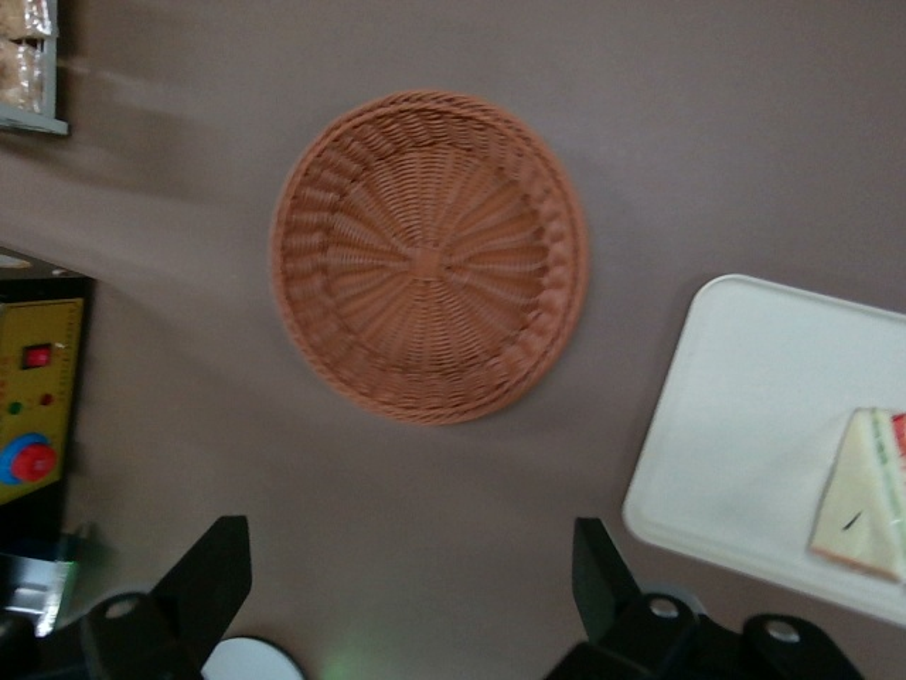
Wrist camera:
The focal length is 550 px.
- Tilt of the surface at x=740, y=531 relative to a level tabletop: 0 degrees
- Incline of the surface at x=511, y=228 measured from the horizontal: 1 degree
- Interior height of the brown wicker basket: 0.046 m
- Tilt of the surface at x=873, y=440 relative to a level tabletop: 0 degrees
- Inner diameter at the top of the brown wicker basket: 0.275 m
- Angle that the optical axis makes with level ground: 75 degrees
